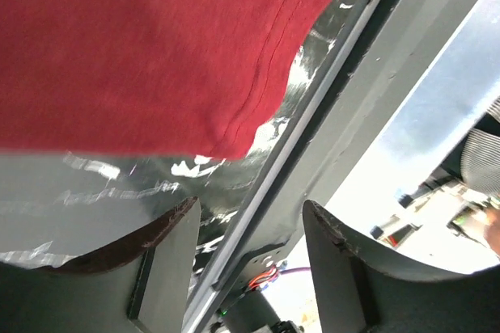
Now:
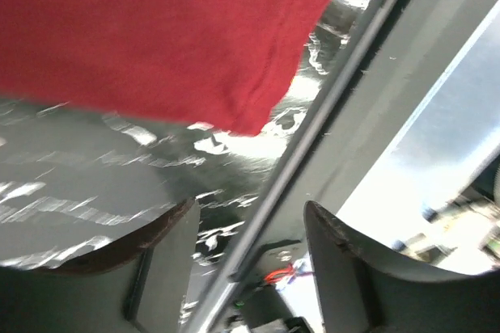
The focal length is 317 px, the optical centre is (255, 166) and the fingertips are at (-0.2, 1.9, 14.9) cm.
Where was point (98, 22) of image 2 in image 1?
[39, 50]
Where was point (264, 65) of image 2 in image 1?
[250, 85]
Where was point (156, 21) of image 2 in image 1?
[115, 45]
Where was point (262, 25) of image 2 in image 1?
[246, 42]
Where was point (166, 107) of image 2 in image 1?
[135, 140]
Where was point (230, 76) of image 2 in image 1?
[210, 100]
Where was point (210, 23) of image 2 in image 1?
[184, 43]
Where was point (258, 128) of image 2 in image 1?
[242, 151]
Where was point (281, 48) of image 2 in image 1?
[269, 67]
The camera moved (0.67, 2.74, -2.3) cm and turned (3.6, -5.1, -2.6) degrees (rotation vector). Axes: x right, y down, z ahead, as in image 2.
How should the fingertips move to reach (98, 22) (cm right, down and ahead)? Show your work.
In image 1: (39, 50)
Lens distortion: small
With the camera's turn undone = (39, 50) rotated by (-3.6, 5.1, 2.6) degrees = (86, 69)
Parallax in y = 69 - 22 = 47 px
Pixels from centre = 69 - 166 = -97 px
Depth = (focal length * move down - pixels from centre * move ahead) / parallax = (317 * 2.74 - (-97) * (-2.3)) / 47 = (868.58 - 223.1) / 47 = 645.48 / 47 = 13.7 cm
Right of the camera = (x - centre x) * depth / focal length = (98 - 255) * 13.7 / 317 = -6.8 cm
Down from the camera = (y - centre y) * depth / focal length = (22 - 166) * 13.7 / 317 = -6.2 cm
Offset = (right, down, depth) - fingertips = (-6.8, -6.2, 13.7) - (-0.2, 1.9, 14.9) = (-6.6, -8.1, -1.2) cm
Between the fingers? no
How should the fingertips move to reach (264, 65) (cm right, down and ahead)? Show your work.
In image 1: (250, 85)
Lens distortion: small
With the camera's turn undone = (250, 85) rotated by (-3.6, 5.1, 2.6) degrees = (281, 106)
Parallax in y = 106 - 65 = 41 px
Pixels from centre = 106 - 166 = -60 px
Depth = (focal length * move down - pixels from centre * move ahead) / parallax = (317 * 2.74 - (-60) * (-2.3)) / 41 = (868.58 - 138) / 41 = 730.58 / 41 = 17.8 cm
Right of the camera = (x - centre x) * depth / focal length = (264 - 255) * 17.8 / 317 = 0.5 cm
Down from the camera = (y - centre y) * depth / focal length = (65 - 166) * 17.8 / 317 = -5.7 cm
Offset = (right, down, depth) - fingertips = (0.5, -5.7, 17.8) - (-0.2, 1.9, 14.9) = (0.7, -7.6, 2.9) cm
Between the fingers? no
